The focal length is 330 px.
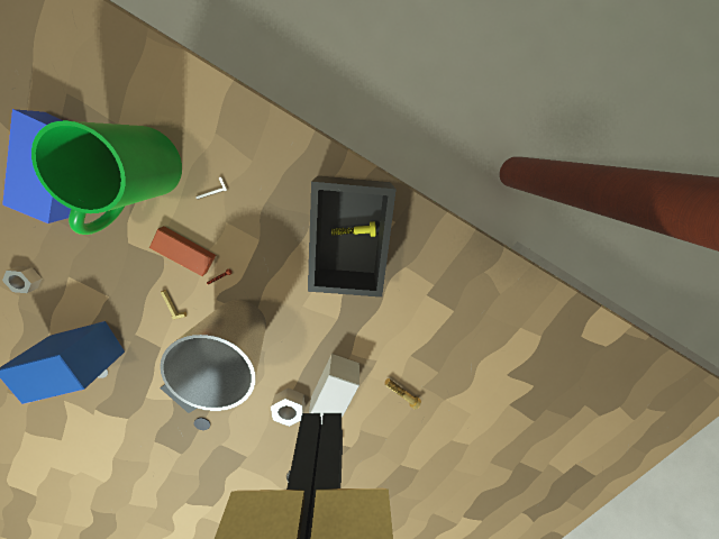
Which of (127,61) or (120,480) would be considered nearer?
(127,61)

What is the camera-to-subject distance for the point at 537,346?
0.41 metres

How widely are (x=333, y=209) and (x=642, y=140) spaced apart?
1.11 meters

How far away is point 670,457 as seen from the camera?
47.9cm

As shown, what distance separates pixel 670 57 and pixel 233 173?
47.92 inches

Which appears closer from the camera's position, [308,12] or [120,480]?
[120,480]

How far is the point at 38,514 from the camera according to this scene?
0.51 metres

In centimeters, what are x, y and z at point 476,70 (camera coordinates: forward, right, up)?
(89.1, 32.0, 54.4)

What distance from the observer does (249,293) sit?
0.38 meters

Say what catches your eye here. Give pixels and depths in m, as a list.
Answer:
- bolt [356, 229]: 0.335 m
- mug [97, 172]: 0.295 m
- block [182, 250]: 0.342 m
- hex key [214, 191]: 0.329 m
- cup [216, 362]: 0.363 m
- bin [348, 250]: 0.355 m

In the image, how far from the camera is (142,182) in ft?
0.87

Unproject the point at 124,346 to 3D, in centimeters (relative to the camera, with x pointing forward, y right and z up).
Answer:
(40.0, -28.9, -9.4)

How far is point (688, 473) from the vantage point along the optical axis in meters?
0.45

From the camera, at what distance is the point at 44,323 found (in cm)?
38.7

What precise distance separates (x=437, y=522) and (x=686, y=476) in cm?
35.9

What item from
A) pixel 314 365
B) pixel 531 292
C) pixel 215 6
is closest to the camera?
pixel 531 292

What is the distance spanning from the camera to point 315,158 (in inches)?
12.69

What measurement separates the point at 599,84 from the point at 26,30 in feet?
3.88
